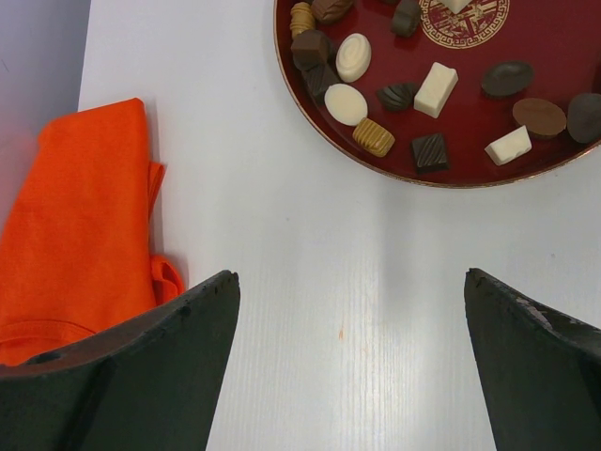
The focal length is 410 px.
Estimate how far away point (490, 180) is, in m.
0.283
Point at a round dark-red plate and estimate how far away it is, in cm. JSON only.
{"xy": [562, 47], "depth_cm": 29.9}
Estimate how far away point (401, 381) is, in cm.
30.1
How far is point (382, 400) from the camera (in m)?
0.302
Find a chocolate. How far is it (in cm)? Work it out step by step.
Position in the image: (436, 88)
Endpoints: (423, 112), (447, 68)
Span in pixels = sqrt((447 - 423)**2 + (112 - 68)**2) = 50 px
True span ~ 3.7 cm
Distance from the camera = focal length * true span / span in pixels = 410 * 3.7 / 50 = 30.3 cm
